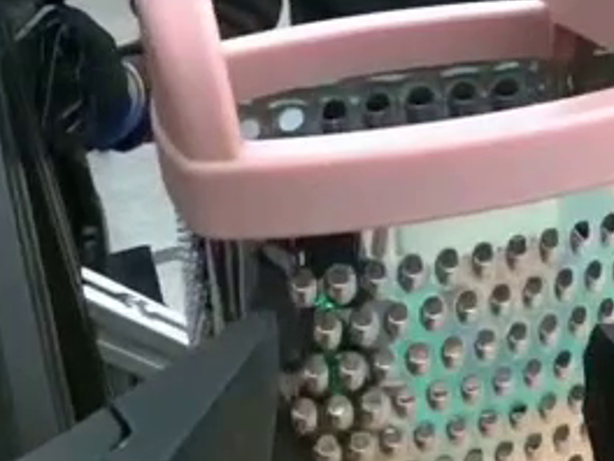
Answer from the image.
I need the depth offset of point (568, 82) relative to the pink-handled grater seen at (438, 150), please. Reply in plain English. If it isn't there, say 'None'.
The depth offset of point (568, 82) relative to the pink-handled grater seen at (438, 150) is 2.3 inches.
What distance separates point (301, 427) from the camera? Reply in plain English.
From the lens, point (301, 427) is about 5.7 inches away.
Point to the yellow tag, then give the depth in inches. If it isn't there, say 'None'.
None
